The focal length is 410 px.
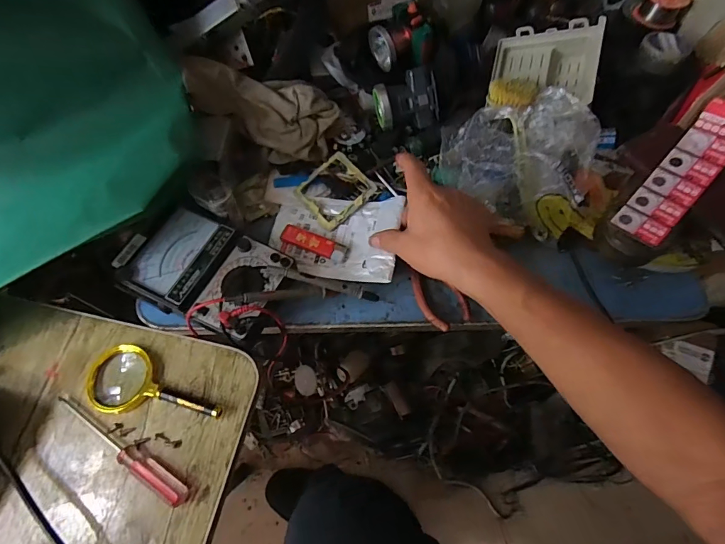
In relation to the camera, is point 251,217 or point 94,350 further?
point 251,217

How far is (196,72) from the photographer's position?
0.518 metres

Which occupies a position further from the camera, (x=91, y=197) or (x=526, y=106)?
(x=526, y=106)

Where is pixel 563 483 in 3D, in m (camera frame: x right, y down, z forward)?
(0.404, 0.426, 0.826)

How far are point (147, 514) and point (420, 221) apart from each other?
14.78 inches

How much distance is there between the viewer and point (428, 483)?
806 millimetres

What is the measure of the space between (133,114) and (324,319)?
0.345 meters

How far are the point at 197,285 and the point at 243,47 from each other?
35.3cm

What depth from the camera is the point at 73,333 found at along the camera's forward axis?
0.463m

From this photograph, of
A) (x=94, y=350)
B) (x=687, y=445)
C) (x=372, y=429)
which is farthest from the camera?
(x=372, y=429)

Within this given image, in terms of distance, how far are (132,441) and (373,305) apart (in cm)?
28.3

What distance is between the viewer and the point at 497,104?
20.12 inches

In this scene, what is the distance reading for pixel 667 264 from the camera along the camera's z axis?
0.466 meters

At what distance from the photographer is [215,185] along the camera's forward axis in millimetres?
463

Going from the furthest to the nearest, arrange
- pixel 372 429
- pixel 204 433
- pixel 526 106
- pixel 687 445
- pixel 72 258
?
pixel 372 429, pixel 72 258, pixel 526 106, pixel 204 433, pixel 687 445

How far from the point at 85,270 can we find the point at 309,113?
17.91 inches

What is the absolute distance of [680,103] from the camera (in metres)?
0.567

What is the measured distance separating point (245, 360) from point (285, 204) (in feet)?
0.675

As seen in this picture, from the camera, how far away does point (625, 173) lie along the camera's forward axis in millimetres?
519

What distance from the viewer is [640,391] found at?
0.311 m

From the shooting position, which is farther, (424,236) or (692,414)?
(424,236)

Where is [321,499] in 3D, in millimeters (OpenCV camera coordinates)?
(-36, 199, 360)

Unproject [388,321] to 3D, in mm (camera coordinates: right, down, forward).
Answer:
(29, 57, 471)
